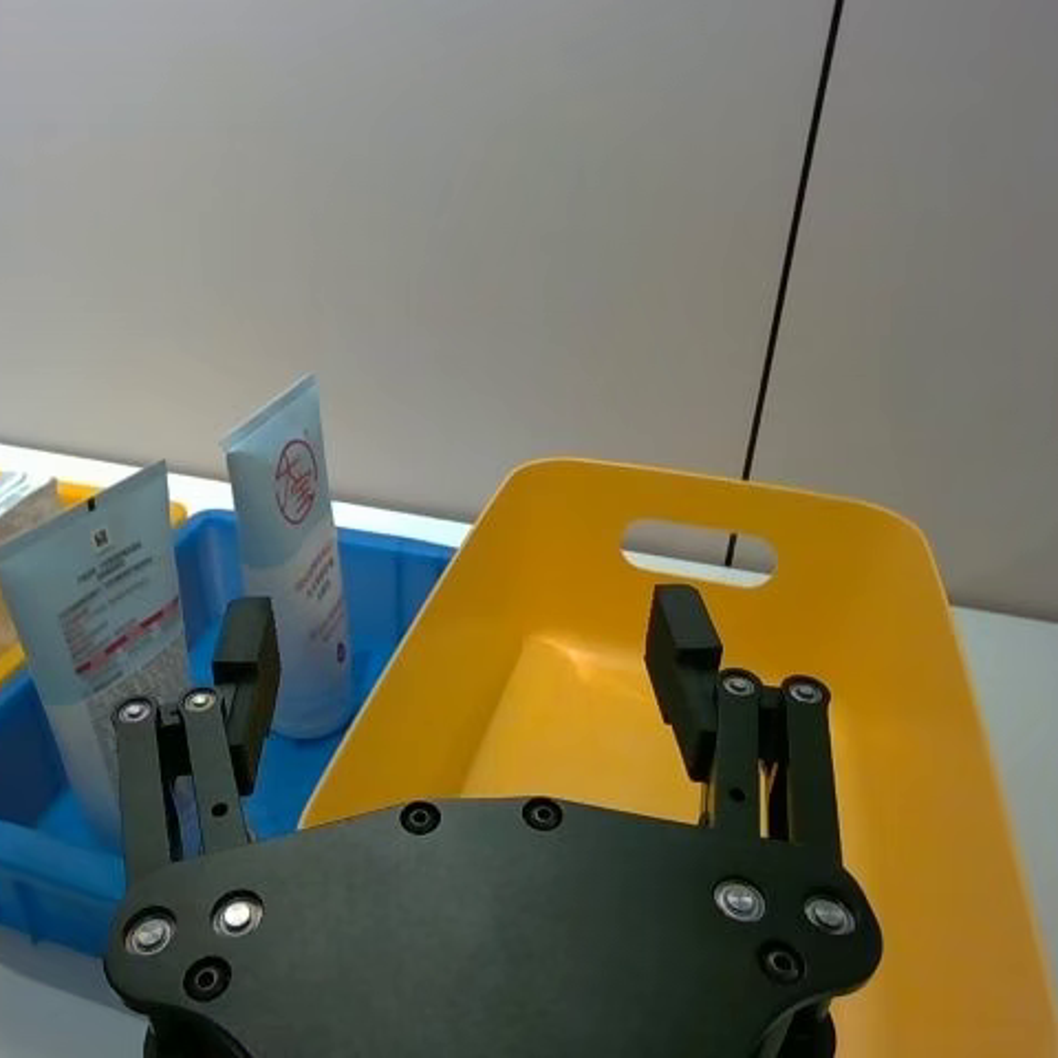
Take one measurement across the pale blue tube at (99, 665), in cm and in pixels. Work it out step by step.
Physical size ≈ 5.8 cm
Edge pixels: (36, 687), (184, 636)
Apparent size = √((184 − 36)² + (687 − 636)²) = 157 px
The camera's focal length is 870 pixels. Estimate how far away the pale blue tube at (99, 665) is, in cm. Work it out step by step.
Distance from the camera = focal length × physical size ÷ apparent size = 870 × 5.8 ÷ 157 = 32.1 cm
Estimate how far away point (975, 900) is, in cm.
24.4
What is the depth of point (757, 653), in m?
0.430
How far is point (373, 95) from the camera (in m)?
0.486
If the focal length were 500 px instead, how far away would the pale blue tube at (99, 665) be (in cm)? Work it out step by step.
Distance from the camera = focal length × physical size ÷ apparent size = 500 × 5.8 ÷ 157 = 18.5 cm
